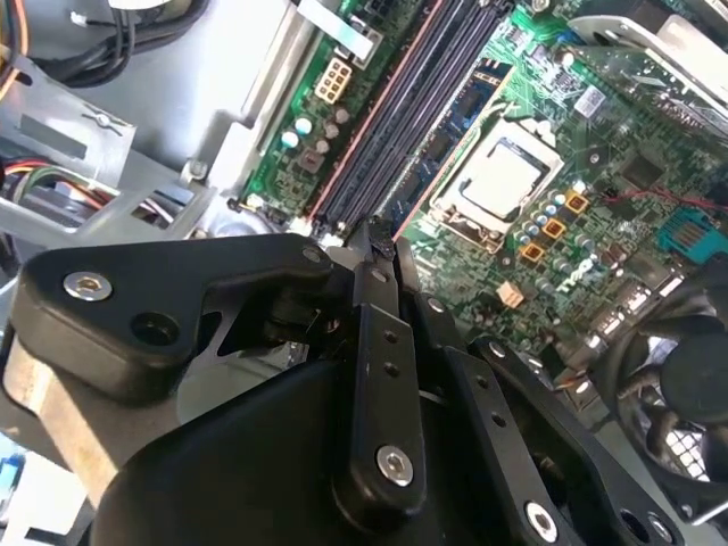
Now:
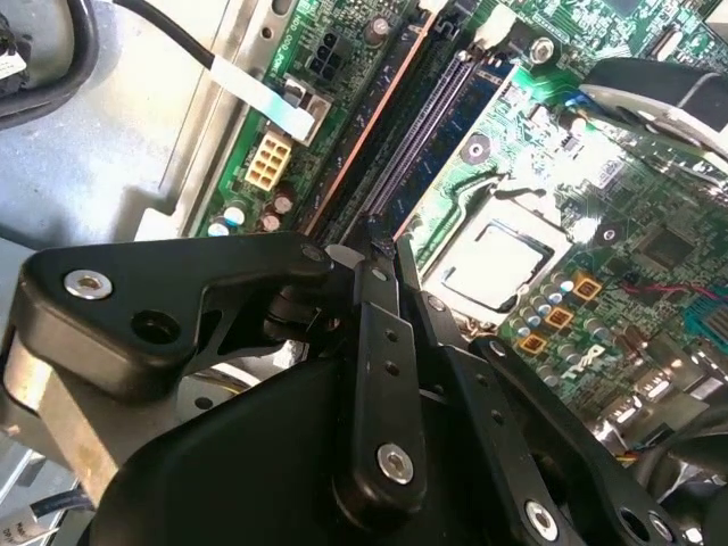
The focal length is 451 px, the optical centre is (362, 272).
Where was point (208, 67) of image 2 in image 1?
[296, 4]
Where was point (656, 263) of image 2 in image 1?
[633, 184]
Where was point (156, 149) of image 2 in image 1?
[245, 76]
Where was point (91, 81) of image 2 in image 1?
[203, 18]
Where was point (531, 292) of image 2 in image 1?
[531, 206]
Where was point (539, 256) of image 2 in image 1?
[538, 172]
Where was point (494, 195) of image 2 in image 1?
[503, 118]
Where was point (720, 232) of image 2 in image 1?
[684, 160]
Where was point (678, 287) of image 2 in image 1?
[652, 208]
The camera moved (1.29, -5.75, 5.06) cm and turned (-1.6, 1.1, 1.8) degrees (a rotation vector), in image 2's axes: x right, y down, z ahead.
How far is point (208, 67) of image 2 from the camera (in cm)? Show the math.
Same point in image 1: (296, 4)
Lens distortion: small
With the camera's turn undone = (296, 4) rotated by (1.6, -1.1, -1.8) degrees = (277, -12)
Parallax in y = -12 - 67 = -79 px
Pixels from centre = -12 - 272 = -284 px
Depth = (focal length · move down - pixels from centre · move ahead) / parallax = (451 · (-5.75) - (-284) · 5.06) / (-79) = (-2593.25 - (-1437.04)) / (-79) = -1156.21 / (-79) = 14.6 cm
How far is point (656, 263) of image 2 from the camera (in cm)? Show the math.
Same point in image 1: (633, 184)
Lens distortion: small
With the camera's turn undone = (633, 184) rotated by (1.6, -1.1, -1.8) degrees = (620, 164)
Parallax in y = 164 - 263 = -99 px
Pixels from centre = 164 - 272 = -108 px
Depth = (focal length · move down - pixels from centre · move ahead) / parallax = (451 · (-5.75) - (-108) · 5.06) / (-99) = (-2593.25 - (-546.48)) / (-99) = -2046.77 / (-99) = 20.7 cm
